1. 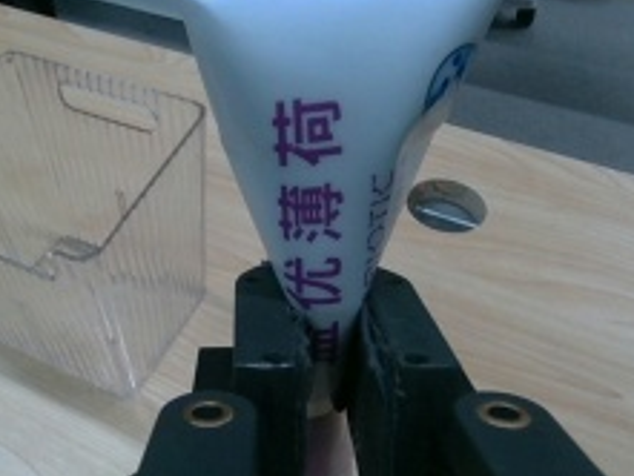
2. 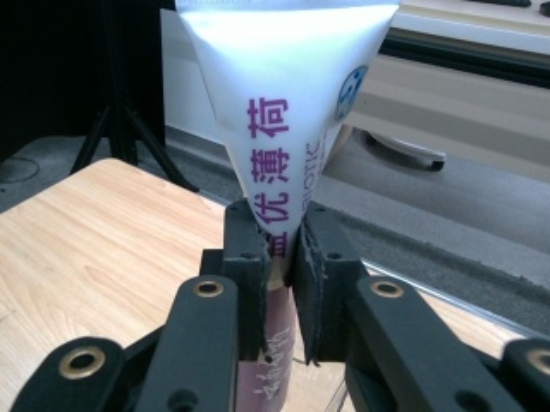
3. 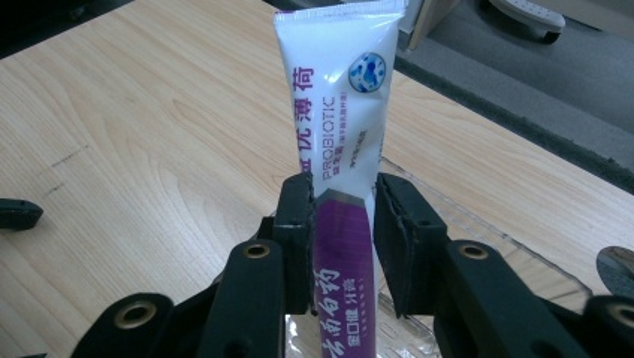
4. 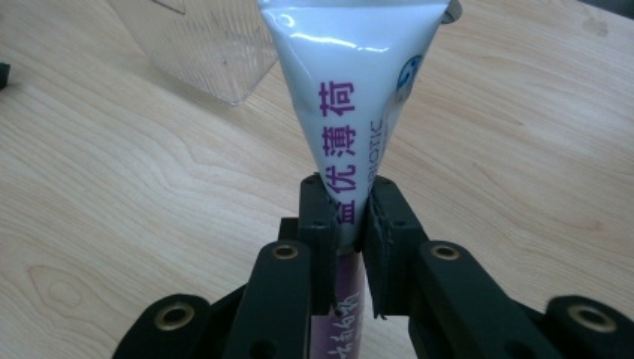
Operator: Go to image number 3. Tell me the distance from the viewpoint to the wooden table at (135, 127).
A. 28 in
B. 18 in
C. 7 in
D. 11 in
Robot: D. 11 in
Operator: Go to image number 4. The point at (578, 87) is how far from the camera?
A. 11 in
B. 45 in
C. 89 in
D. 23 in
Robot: A. 11 in
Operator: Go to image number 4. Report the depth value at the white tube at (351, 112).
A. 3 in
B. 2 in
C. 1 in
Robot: A. 3 in
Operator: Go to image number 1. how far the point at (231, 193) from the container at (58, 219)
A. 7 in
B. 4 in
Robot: B. 4 in
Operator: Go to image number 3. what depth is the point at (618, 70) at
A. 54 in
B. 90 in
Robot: A. 54 in
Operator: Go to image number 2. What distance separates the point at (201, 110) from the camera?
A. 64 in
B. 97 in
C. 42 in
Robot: A. 64 in
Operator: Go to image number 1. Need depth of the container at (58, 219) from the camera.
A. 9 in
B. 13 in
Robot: B. 13 in
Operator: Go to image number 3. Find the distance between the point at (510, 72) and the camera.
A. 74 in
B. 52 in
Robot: B. 52 in
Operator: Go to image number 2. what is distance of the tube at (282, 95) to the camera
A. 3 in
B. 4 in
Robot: A. 3 in
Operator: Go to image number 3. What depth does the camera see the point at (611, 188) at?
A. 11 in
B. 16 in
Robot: A. 11 in
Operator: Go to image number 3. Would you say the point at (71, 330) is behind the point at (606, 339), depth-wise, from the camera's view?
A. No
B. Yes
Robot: B. Yes
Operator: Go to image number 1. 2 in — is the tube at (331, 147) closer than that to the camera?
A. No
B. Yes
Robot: A. No
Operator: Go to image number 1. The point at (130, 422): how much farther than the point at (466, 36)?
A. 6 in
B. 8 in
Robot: B. 8 in
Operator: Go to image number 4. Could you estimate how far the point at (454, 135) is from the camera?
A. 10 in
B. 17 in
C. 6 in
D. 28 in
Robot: A. 10 in
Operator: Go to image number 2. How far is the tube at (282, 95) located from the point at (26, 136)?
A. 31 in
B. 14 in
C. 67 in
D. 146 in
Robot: C. 67 in
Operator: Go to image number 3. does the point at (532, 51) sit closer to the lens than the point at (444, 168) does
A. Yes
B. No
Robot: B. No
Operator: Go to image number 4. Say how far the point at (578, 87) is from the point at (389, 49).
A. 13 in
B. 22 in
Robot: A. 13 in
